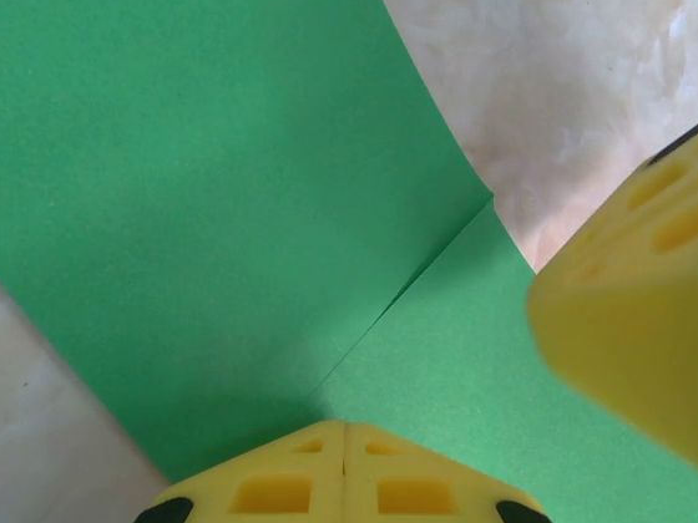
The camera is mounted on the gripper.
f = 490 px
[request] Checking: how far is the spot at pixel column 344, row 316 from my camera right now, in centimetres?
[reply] The camera is 10.1 cm from the spot at pixel column 344, row 316.
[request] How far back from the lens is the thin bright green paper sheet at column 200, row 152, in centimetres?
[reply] It's roughly 8.9 cm from the lens.
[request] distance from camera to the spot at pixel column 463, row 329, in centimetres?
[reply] It's roughly 11.6 cm from the lens.
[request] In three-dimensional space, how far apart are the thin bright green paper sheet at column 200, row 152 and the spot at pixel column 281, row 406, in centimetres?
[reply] It comes to 4.9 cm.
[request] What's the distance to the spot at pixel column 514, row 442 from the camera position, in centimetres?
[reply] 11.9 cm, roughly.
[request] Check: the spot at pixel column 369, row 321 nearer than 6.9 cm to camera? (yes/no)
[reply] No
